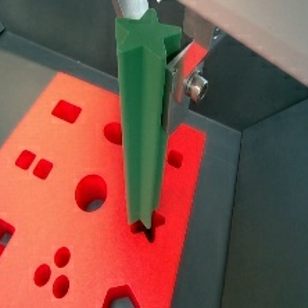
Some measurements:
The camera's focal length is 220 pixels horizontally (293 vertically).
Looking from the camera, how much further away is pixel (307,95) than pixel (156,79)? Approx. 19.5 cm
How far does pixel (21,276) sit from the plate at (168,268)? Approx. 13.8 cm
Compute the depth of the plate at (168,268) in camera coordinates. Approx. 21.5 cm
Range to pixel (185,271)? Approx. 26.3 cm
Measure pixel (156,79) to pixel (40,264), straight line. Approx. 17.8 cm
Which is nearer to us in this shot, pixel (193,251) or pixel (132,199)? Pixel (132,199)
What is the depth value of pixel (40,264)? Approx. 20.4 cm
